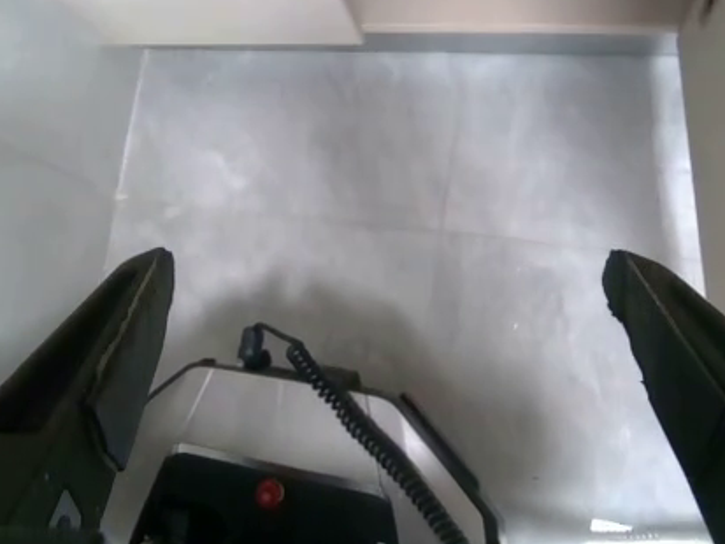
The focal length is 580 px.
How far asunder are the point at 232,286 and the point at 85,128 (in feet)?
1.109

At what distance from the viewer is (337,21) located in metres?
0.737

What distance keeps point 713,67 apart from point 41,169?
845 mm

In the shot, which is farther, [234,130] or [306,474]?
[234,130]

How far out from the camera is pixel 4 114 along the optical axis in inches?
29.87

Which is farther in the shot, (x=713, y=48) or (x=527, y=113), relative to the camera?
(x=527, y=113)

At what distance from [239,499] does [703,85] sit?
617 millimetres

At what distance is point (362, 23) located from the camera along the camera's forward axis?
755 millimetres

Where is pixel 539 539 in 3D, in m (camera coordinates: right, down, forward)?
(0.229, 0.347, 0.743)

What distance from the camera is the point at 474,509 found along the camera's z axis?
54.2 centimetres

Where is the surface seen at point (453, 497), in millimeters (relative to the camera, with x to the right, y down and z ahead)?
(86, 213, 542)

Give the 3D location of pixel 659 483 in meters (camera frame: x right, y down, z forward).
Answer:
(0.366, 0.262, 0.713)

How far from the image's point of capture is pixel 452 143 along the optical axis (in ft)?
2.759

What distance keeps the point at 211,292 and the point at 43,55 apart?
16.33 inches

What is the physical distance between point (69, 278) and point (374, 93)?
22.21 inches

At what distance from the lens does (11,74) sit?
757 millimetres

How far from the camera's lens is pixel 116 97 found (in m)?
0.943

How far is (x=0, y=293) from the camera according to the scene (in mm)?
797

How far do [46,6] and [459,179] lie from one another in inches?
24.53

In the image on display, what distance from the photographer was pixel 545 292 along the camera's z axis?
78.0cm

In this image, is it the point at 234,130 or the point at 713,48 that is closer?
the point at 713,48
